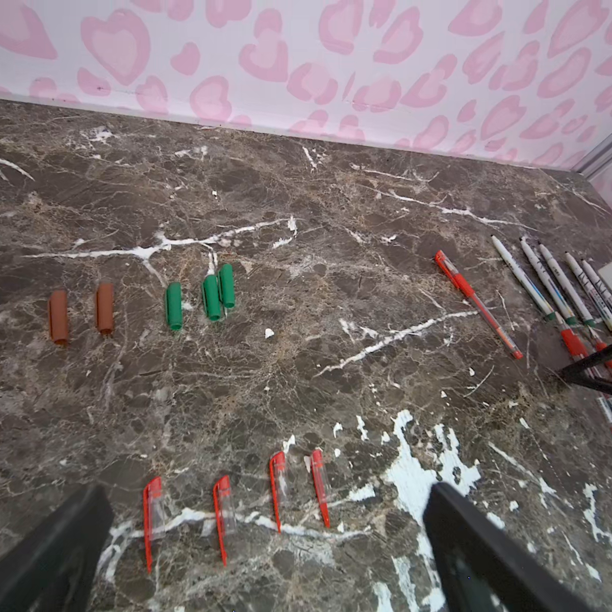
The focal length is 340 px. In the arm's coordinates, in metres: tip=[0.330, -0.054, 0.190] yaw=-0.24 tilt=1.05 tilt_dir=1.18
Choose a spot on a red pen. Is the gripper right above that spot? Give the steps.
Red pen: pixel (441, 260)
Where the gripper would land: (193, 525)
Error right in the image ≈ 0.287 m
Error up in the image ≈ 0.271 m
Image right, in the arm's axes = (cos(yaw), sin(yaw)) = (cos(-0.24), sin(-0.24)) = (0.971, -0.238)
Image up, in the arm's axes = (-sin(yaw), cos(yaw)) = (0.238, 0.971)
Move = error right * image right + error up * image up = 0.287 * (0.971, -0.238) + 0.271 * (0.238, 0.971) = (0.343, 0.195) m
Goal = tip + move = (0.330, -0.054) + (0.343, 0.195) = (0.673, 0.141) m
Distance to move = sqrt(0.343^2 + 0.195^2) = 0.395 m
Lined up (within 0.02 m)? 0.395 >= 0.02, so no
